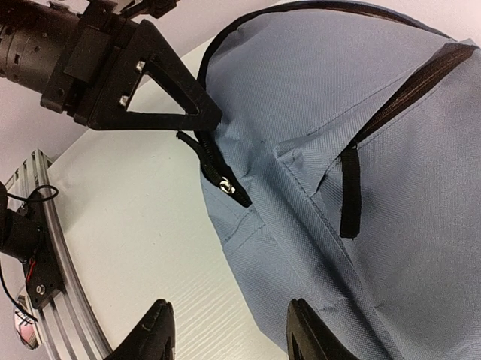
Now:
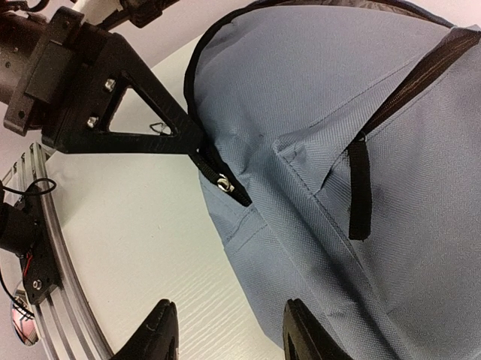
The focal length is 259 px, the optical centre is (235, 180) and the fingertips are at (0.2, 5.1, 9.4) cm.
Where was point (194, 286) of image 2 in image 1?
[194, 291]
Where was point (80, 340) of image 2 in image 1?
[83, 343]
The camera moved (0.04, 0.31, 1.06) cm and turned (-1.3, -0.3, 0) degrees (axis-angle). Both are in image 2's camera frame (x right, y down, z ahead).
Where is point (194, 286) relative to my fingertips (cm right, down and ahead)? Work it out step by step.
In image 1: (194, 291)
Lens distortion: small
Without the rotation = (194, 291) rotated by (1.3, 0.3, 0) degrees = (196, 284)
Parallax in x = 196 − 194 = 2 px, too small to triangulate
Estimated depth ≈ 23.5 cm
Right of the camera ≈ -4.0 cm
Down from the camera ≈ 10.3 cm
Offset = (right, down, depth) − fingertips = (-4.0, 10.3, 23.5) − (0.2, 5.1, 9.4) = (-4.2, 5.2, 14.1) cm
Is that point where the fingertips would close? no
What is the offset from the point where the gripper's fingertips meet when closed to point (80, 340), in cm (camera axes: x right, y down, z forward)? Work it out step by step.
In image 1: (83, 343)
Lens distortion: too large to triangulate
Estimated depth ≈ 21.9 cm
Right of the camera ≈ -17.5 cm
Down from the camera ≈ 18.1 cm
Offset = (right, down, depth) − fingertips = (-17.5, 18.1, 21.9) − (0.2, 5.1, 9.4) = (-17.7, 13.0, 12.5) cm
Is that point where the fingertips would close? no
